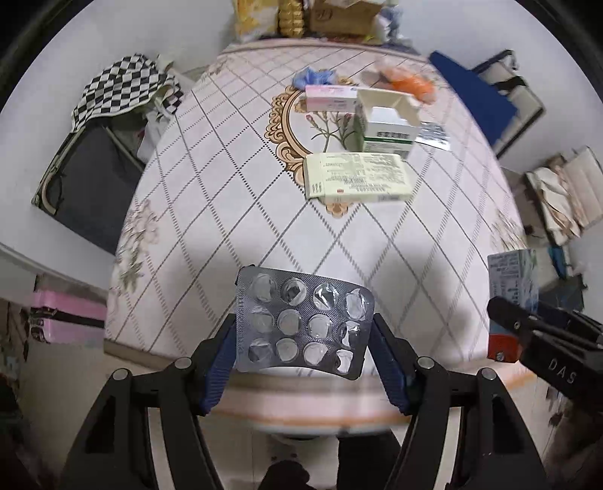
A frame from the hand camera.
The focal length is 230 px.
Which of point (380, 392) and point (453, 104) is the camera farther from? point (453, 104)
Need depth of point (246, 360) from the camera. 115 millimeters
What is the depth value of point (172, 253)? 288 millimeters
Of the two, point (180, 161) and point (229, 345), which is closest to the camera? point (229, 345)
Find the distance between point (453, 104) and point (180, 161). 632 millimeters
